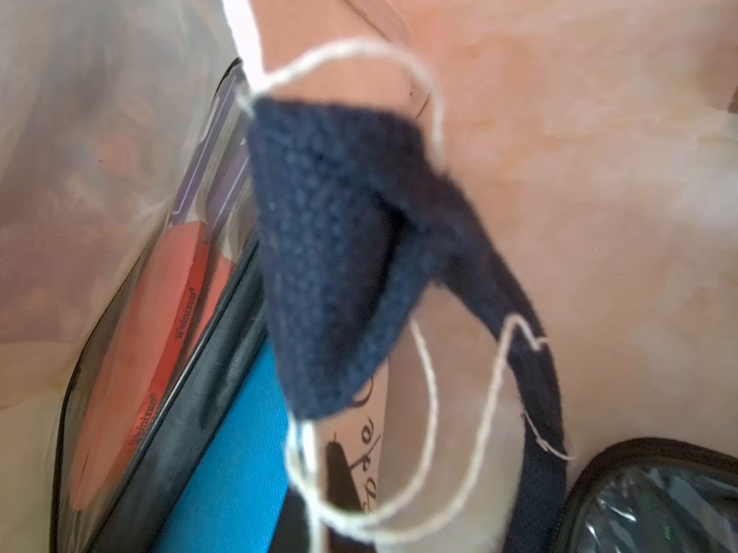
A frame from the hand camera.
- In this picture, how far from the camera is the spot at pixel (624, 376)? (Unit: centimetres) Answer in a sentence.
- From the lens, the spot at pixel (624, 376) is about 17.1 centimetres away.
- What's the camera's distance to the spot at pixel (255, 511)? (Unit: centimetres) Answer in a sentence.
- The distance between the lens and the spot at pixel (255, 511) is 14.3 centimetres.
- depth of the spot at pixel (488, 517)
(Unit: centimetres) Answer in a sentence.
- The spot at pixel (488, 517) lies at roughly 17.4 centimetres from the camera.
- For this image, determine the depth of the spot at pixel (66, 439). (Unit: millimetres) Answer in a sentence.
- The camera is separated from the spot at pixel (66, 439) by 211 millimetres.
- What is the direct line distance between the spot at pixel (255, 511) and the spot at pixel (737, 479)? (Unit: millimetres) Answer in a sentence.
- A straight line from the spot at pixel (255, 511) to the spot at pixel (737, 479) would be 160 millimetres long.
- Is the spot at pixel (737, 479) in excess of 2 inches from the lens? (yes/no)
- yes
